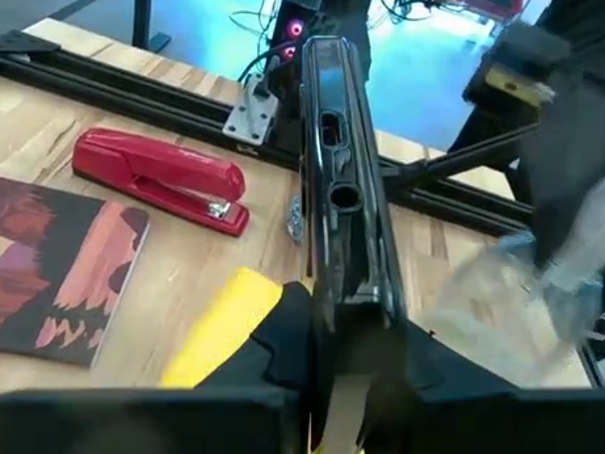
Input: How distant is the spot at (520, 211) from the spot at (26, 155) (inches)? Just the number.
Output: 25.5
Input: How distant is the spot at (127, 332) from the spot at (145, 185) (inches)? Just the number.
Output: 6.6
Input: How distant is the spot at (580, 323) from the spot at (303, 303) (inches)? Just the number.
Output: 7.4
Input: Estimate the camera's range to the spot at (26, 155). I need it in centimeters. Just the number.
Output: 44.6
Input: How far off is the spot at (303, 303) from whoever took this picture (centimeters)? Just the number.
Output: 9.1
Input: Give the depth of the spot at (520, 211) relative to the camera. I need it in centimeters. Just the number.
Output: 63.3
